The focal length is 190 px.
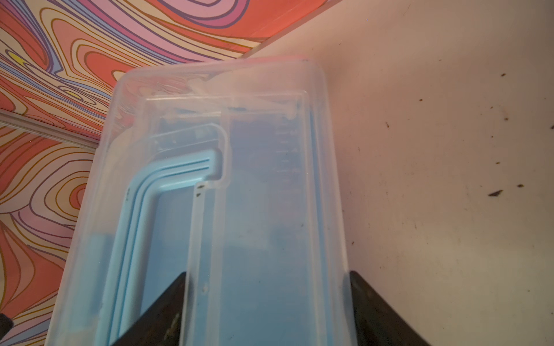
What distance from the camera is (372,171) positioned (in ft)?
0.61

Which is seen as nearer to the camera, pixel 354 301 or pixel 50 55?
pixel 354 301

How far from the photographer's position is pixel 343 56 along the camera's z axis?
0.23 metres

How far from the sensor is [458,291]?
137 millimetres

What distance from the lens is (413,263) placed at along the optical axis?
153 millimetres

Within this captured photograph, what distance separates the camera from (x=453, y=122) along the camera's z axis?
0.528 ft

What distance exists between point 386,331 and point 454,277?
12.7 cm

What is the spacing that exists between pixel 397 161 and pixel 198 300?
0.615 ft

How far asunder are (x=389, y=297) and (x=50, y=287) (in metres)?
0.96

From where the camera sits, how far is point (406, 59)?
194mm

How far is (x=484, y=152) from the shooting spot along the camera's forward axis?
14.7 cm

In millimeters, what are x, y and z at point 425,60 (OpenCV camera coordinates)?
(152, -100, 184)

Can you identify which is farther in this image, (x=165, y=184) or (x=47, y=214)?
(x=47, y=214)

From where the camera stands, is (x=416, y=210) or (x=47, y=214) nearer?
(x=416, y=210)

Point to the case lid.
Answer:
(254, 210)

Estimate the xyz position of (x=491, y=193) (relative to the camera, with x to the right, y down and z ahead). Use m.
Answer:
(0.163, 0.014, 0.139)

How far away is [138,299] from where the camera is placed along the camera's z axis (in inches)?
3.48
